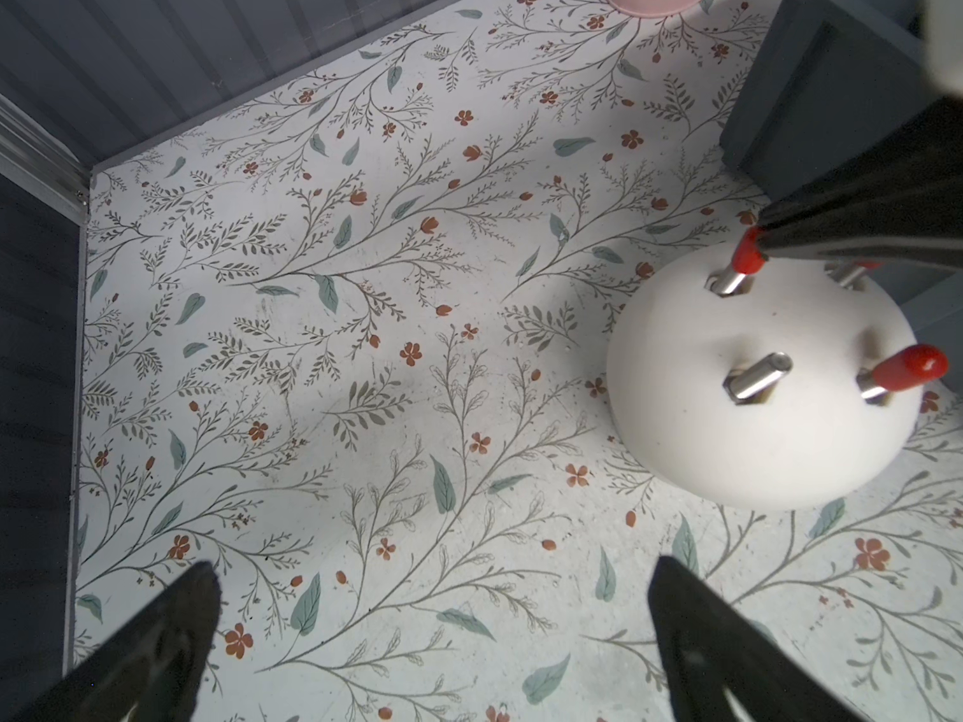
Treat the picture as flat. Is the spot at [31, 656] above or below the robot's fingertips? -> below
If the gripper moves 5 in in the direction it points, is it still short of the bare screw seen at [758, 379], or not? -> no
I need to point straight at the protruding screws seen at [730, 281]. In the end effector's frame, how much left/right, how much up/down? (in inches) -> right 4.8 in / up 1.2 in
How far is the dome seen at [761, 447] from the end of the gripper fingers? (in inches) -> roughly 5.8 in
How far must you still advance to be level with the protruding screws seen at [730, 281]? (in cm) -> roughly 10.0 cm
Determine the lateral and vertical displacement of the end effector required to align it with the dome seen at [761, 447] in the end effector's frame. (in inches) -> right 5.1 in / down 0.9 in
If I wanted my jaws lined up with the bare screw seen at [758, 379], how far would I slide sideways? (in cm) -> right 12.0 cm
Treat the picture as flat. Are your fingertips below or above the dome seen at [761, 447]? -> below
